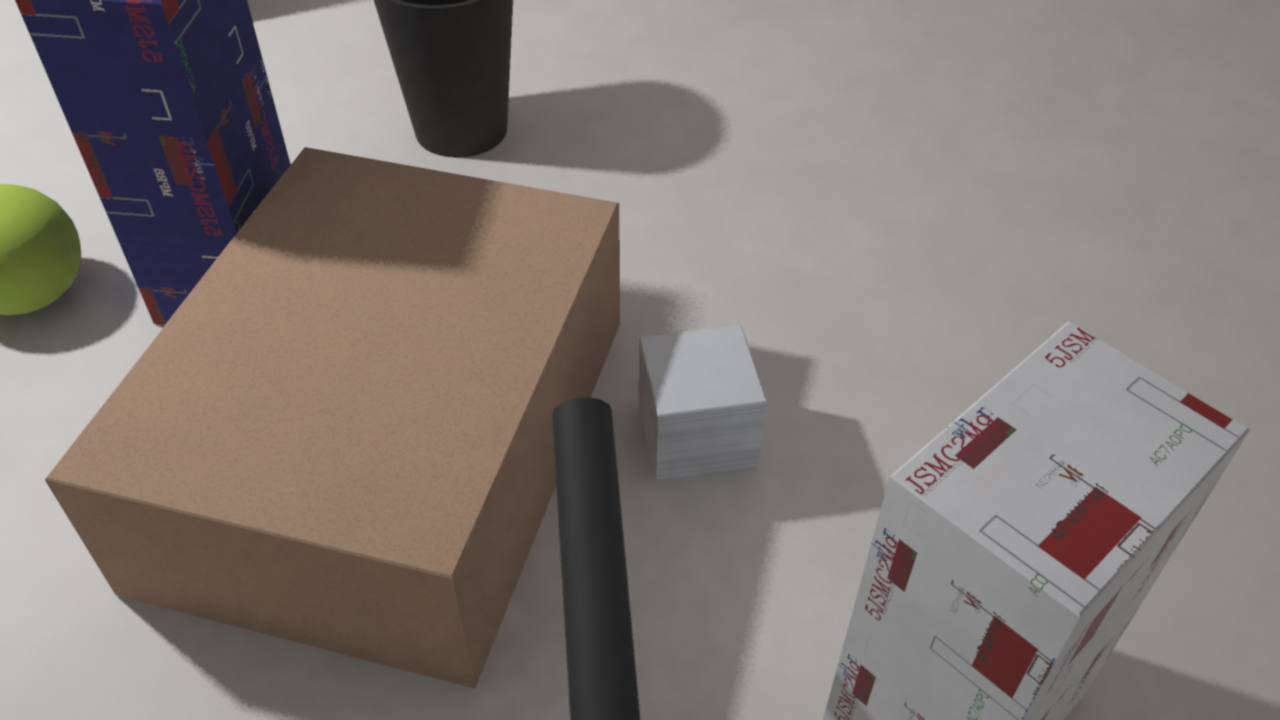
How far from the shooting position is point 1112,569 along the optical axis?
12.08 inches

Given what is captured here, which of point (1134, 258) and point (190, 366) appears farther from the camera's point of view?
point (1134, 258)

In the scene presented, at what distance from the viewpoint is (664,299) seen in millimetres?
623

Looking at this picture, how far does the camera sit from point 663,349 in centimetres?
53.0

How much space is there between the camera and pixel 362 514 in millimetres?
423

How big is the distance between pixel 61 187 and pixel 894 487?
0.568 meters

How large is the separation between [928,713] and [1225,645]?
18.3 centimetres

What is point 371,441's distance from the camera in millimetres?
446

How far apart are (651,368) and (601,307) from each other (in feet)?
0.168

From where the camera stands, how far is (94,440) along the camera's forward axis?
44.6cm

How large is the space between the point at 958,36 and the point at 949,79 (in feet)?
0.186

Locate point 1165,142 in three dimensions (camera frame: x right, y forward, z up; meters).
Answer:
(0.334, 0.725, 0.138)

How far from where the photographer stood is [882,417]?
567 millimetres

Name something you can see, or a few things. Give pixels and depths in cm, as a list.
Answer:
- box [1027, 539]: 31.3 cm

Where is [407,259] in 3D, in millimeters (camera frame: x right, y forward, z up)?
(-106, 519, 46)

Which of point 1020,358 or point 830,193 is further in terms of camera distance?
point 830,193

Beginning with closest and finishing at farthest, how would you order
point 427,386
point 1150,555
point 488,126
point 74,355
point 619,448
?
1. point 1150,555
2. point 427,386
3. point 619,448
4. point 74,355
5. point 488,126

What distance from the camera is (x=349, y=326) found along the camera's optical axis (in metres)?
0.489
